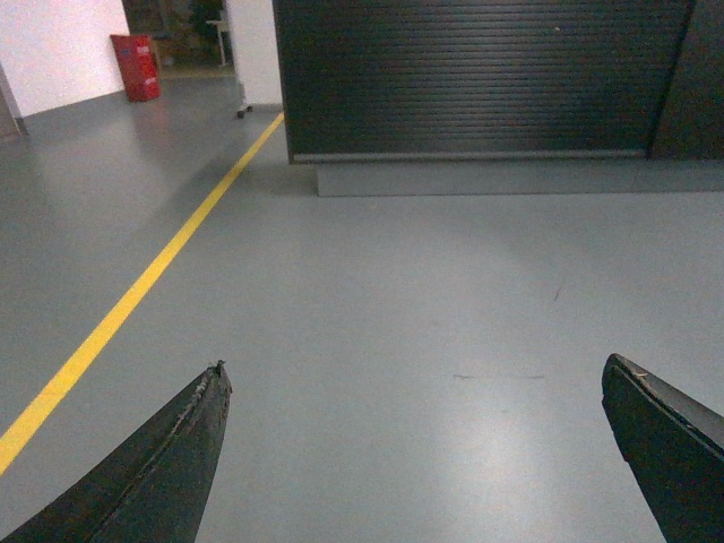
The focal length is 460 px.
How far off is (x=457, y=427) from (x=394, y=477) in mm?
148

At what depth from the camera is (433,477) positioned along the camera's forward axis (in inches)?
28.46

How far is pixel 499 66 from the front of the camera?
1599 mm

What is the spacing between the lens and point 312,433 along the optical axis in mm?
791

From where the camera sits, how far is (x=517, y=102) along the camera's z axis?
5.473 ft

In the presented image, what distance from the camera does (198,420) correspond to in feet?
0.273

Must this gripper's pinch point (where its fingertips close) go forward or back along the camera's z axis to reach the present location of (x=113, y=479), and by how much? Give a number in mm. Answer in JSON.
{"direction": "back", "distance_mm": 32}

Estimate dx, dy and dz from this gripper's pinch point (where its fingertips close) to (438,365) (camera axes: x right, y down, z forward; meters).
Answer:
(0.124, 0.146, 0.817)

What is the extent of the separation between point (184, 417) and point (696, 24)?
2028mm

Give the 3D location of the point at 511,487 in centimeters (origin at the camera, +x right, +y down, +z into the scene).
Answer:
(21.6, 31.8, 70.3)

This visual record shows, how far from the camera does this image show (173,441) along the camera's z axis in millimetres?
76

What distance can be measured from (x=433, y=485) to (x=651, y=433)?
693 mm

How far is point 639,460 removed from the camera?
3.39 inches

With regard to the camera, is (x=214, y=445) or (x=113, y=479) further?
(x=214, y=445)

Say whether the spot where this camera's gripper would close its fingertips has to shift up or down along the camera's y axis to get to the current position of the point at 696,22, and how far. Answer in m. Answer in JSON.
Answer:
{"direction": "up", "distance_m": 0.895}

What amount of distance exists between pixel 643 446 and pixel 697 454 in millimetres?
13

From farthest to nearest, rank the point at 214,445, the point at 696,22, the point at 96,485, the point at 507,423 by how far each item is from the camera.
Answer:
the point at 696,22
the point at 507,423
the point at 214,445
the point at 96,485

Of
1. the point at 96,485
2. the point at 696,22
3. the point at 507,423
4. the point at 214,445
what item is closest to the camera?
the point at 96,485

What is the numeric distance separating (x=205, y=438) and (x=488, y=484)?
717 millimetres

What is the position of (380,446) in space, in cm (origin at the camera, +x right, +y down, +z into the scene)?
(1.4, 27.9, 77.1)

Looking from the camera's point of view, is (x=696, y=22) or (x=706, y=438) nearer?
(x=706, y=438)

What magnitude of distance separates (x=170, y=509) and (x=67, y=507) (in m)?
0.017

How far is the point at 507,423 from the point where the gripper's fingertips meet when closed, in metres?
0.771

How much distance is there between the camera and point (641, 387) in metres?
0.085

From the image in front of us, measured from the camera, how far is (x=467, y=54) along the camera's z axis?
1.577 meters

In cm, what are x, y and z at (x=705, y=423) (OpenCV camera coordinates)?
(5.4, 2.3, 7.4)
